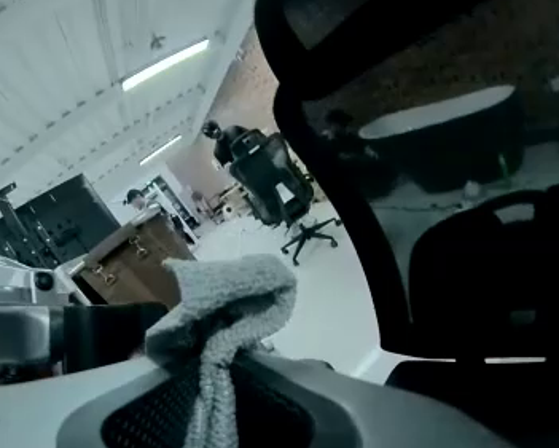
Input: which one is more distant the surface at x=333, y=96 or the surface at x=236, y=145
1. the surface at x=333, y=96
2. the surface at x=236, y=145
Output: 2. the surface at x=236, y=145
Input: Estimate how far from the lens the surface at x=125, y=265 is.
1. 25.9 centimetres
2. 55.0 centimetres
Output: 2. 55.0 centimetres
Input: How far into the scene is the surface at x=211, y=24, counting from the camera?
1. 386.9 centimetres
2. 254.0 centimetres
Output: 2. 254.0 centimetres
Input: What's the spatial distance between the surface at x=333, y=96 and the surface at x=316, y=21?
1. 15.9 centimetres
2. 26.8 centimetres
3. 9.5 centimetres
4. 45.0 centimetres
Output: 3. 9.5 centimetres
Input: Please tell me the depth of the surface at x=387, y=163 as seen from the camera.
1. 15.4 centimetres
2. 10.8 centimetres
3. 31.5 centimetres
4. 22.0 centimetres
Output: 3. 31.5 centimetres
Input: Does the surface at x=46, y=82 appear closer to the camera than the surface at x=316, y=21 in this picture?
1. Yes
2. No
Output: 2. No
